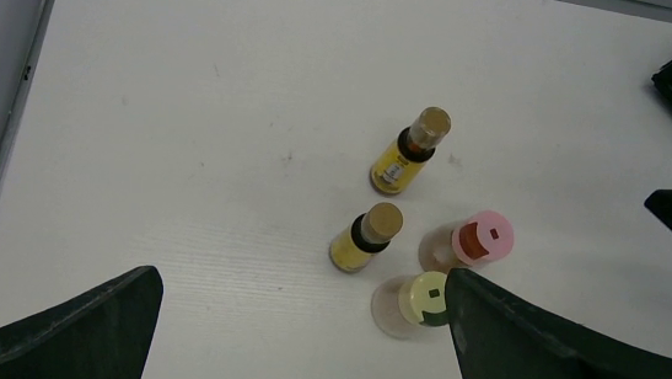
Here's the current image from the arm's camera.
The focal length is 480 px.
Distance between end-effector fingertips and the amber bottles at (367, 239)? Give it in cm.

Straight-line range from the fingertips to the amber bottles at (367, 239): 24.9cm.

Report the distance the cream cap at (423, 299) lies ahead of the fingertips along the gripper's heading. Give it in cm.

Ignoring sideways offset, the cream cap at (423, 299) is ahead of the fingertips along the tool axis by 12.5cm.

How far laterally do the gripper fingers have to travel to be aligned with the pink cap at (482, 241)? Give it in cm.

The sideways correction needed to align the end effector with the pink cap at (482, 241) is 14.8cm right.

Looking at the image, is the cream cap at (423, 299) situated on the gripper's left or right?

Relative to the gripper, the cream cap at (423, 299) is on the right.

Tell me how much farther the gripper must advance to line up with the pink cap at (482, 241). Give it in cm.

The remaining forward travel before the fingers are even with the pink cap at (482, 241) is 17.5cm.

